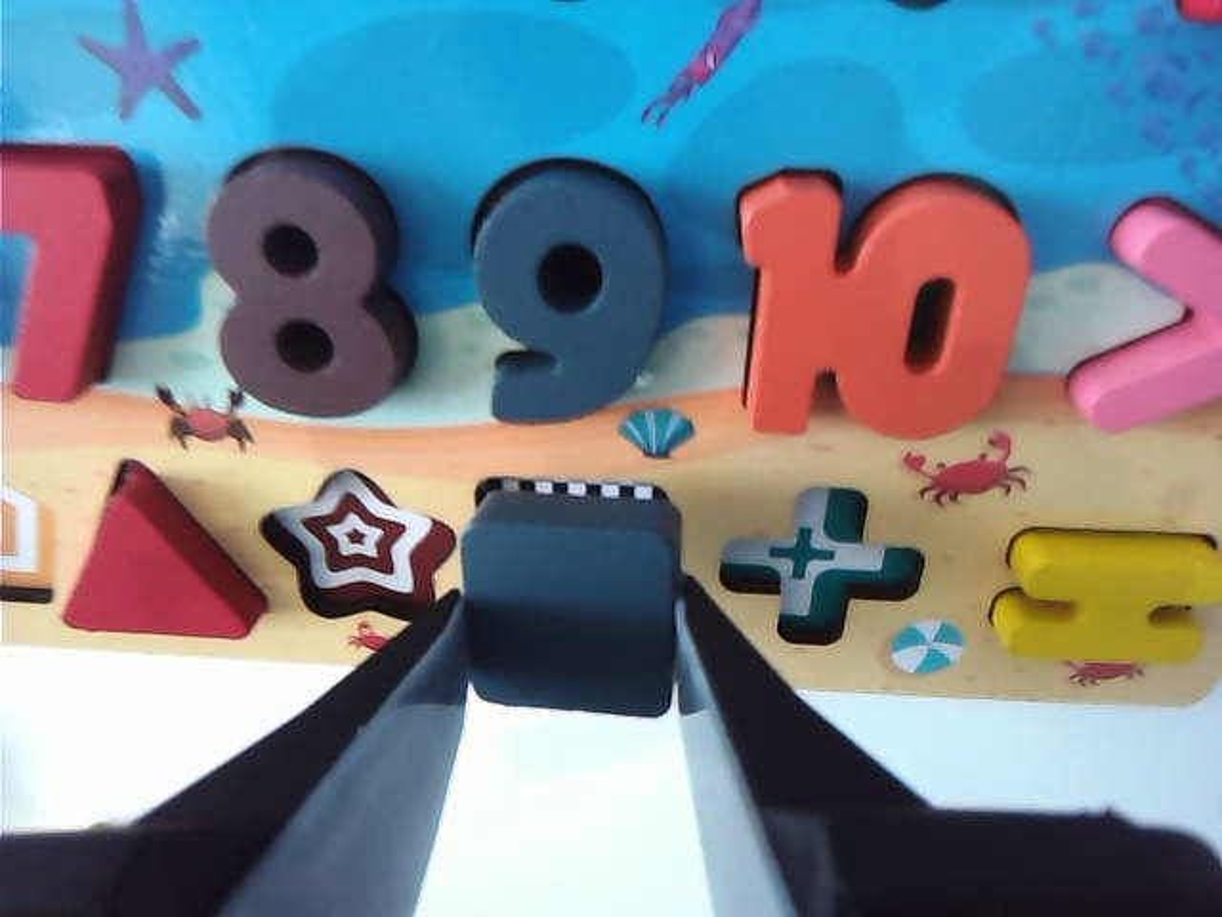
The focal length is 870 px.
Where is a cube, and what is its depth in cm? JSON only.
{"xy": [569, 591], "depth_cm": 11.7}
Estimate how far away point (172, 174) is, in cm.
12.7
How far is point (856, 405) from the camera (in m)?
0.13
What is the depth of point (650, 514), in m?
0.12
